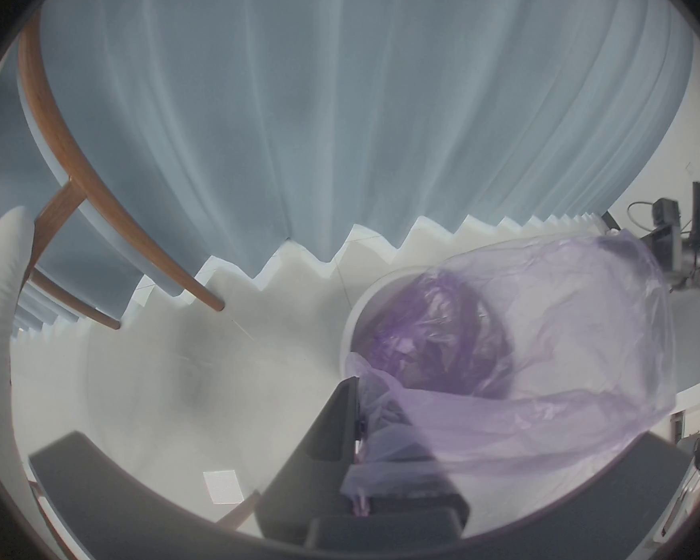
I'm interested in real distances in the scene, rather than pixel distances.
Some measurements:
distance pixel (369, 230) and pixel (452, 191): My estimate is 241 millimetres.
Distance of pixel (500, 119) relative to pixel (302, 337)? Roughly 618 millimetres in a straight line.
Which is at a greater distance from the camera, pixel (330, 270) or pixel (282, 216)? Pixel (330, 270) is farther.
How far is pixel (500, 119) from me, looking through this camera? 283 millimetres.
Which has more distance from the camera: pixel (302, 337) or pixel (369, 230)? It's pixel (369, 230).
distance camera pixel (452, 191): It's roughly 468 millimetres from the lens.
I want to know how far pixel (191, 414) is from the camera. Somewhere near 330 millimetres.
